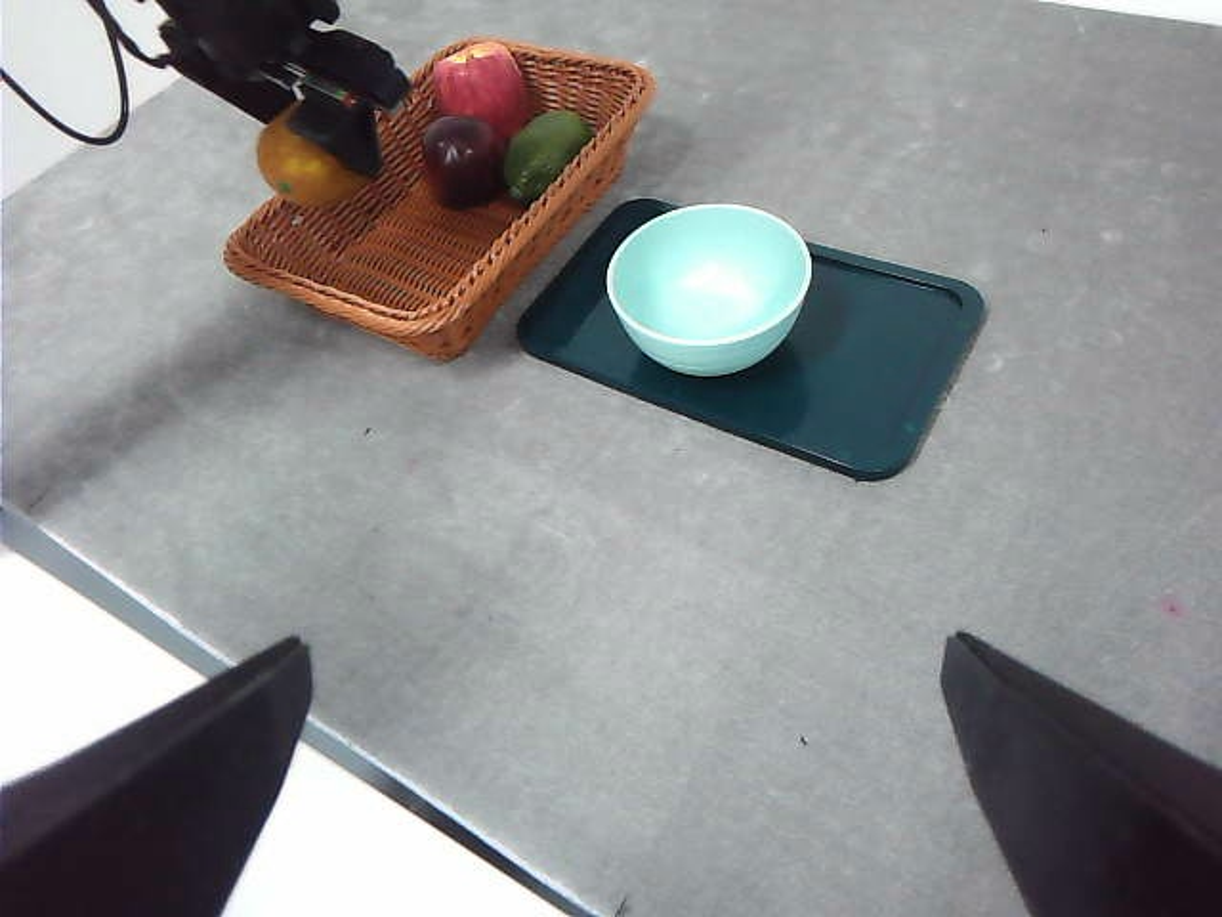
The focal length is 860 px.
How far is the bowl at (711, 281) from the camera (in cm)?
50.4
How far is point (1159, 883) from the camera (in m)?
0.080
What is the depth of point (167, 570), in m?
0.502
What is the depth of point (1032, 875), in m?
0.101
